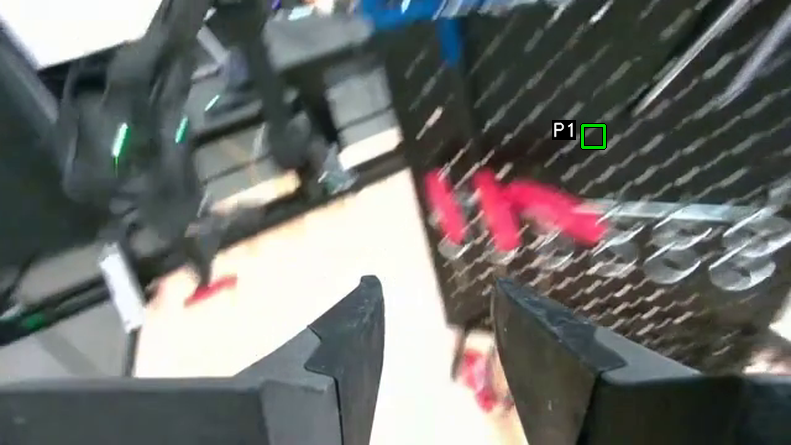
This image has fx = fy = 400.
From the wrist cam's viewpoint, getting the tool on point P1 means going up.
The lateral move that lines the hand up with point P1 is 12.3 cm right.
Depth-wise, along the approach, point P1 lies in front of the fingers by 18.8 cm.
